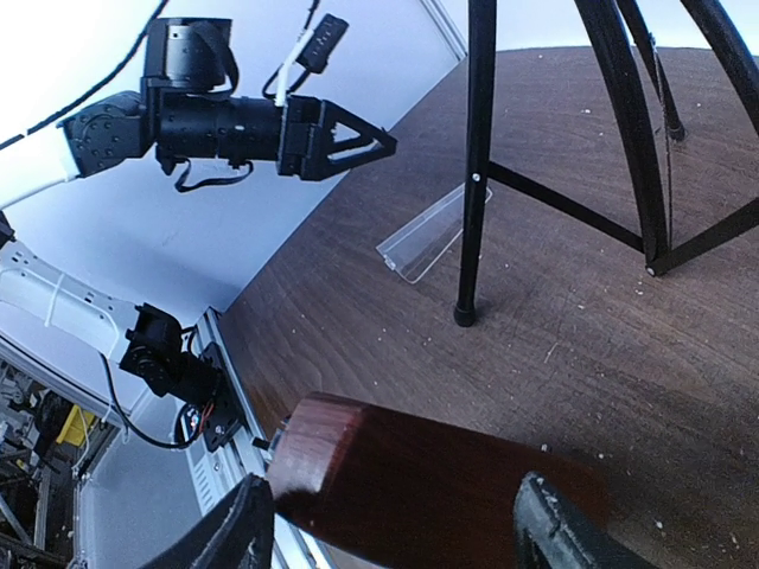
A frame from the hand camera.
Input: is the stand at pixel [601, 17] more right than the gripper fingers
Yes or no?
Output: Yes
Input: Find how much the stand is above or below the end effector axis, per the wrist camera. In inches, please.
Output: 5.5 up
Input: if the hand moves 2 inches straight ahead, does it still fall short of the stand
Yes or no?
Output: Yes
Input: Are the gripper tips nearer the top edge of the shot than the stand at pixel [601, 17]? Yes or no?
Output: No
